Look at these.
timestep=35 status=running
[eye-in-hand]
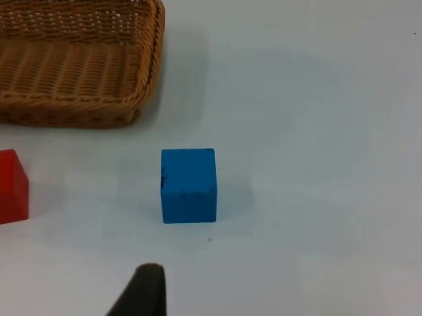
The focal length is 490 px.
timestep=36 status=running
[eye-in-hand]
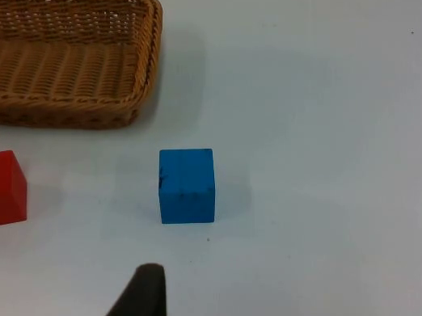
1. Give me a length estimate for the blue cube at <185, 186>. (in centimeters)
My estimate is 6.9 cm.
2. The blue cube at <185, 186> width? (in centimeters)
About 4.9 cm.
